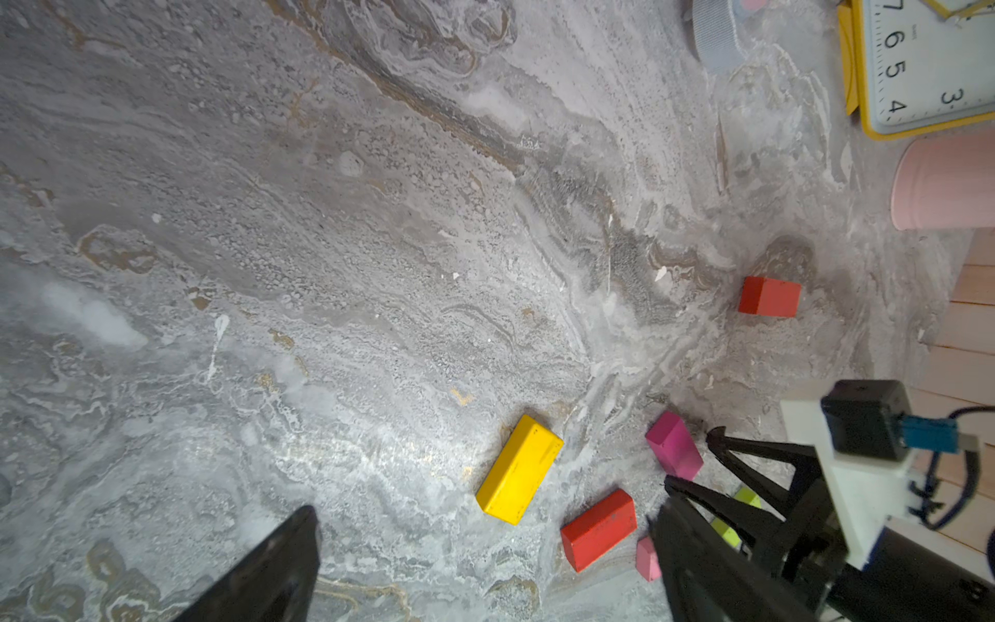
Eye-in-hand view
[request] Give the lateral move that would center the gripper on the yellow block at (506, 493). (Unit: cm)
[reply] 1.0cm right
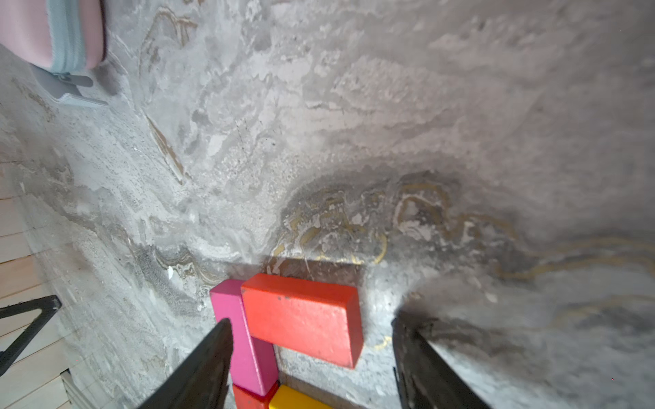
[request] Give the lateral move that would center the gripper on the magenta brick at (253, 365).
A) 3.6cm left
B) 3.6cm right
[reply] A
